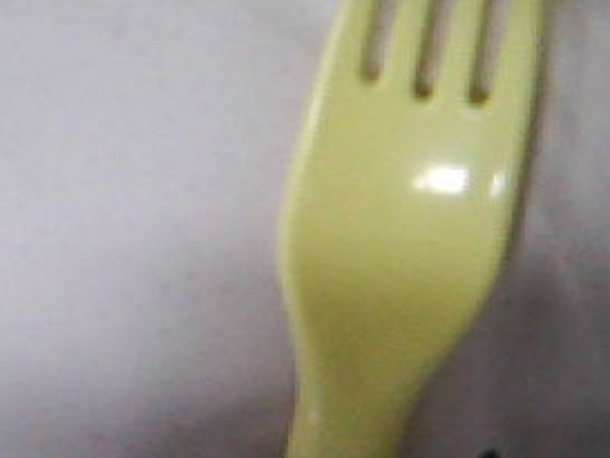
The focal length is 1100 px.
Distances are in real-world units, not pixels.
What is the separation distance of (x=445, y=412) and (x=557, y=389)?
0.044ft

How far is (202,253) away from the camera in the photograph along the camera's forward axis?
13.3 cm

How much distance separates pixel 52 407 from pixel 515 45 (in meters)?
0.070

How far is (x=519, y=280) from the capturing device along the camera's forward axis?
0.130 meters

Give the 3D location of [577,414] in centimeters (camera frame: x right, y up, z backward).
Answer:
(3.2, -2.2, -13.0)

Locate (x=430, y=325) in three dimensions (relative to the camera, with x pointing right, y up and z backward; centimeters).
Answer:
(1.4, -1.1, -12.3)

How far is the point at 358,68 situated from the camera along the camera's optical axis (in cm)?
12.3

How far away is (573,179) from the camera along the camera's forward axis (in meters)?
0.128

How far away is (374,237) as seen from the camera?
12.3cm

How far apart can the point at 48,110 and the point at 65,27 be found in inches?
0.39

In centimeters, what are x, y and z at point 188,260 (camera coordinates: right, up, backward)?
(-1.4, -0.4, -13.3)

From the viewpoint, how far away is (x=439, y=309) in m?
0.123

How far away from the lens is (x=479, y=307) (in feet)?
0.405

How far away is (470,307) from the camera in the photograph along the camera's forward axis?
12.3 cm

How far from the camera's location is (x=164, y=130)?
0.432ft

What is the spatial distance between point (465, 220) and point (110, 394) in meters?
0.049

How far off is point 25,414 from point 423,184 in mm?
57
